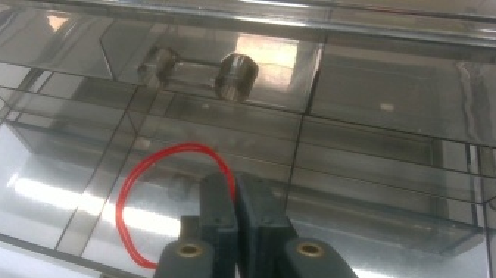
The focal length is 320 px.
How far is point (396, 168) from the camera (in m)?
0.172
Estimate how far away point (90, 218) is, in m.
0.172
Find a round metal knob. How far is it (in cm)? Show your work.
Location: (236, 72)
Edge pixels: (227, 101), (244, 55)
Size in the image = sqrt((244 - 227)^2 + (101 - 55)^2) = 49 px
True size ≈ 1.4 cm
Depth = focal length * true size / size in the image = 320 * 1.4 / 49 = 9.1 cm
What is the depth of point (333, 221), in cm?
16.1
